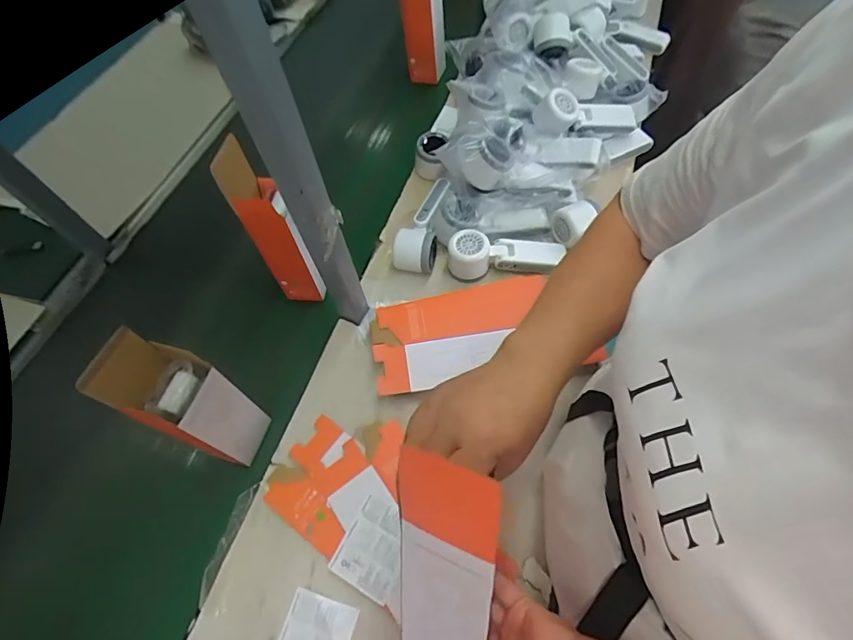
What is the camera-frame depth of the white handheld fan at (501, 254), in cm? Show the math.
Edge pixels: (447, 255), (564, 255)
Real size parallel to the image plane: about 16.4 cm
Size in the image = 564 - 447 = 117 px
Focal length: about 460 px
Distance from the camera = focal length * real size / size in the image = 460 * 16.4 / 117 = 64.5 cm
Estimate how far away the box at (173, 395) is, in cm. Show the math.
Edge pixels: (98, 353), (264, 437)
Real size parallel to the image plane: about 19.1 cm
Size in the image = sqrt((264 - 98)^2 + (437 - 353)^2) = 186 px
Distance from the camera = focal length * real size / size in the image = 460 * 19.1 / 186 = 47.2 cm
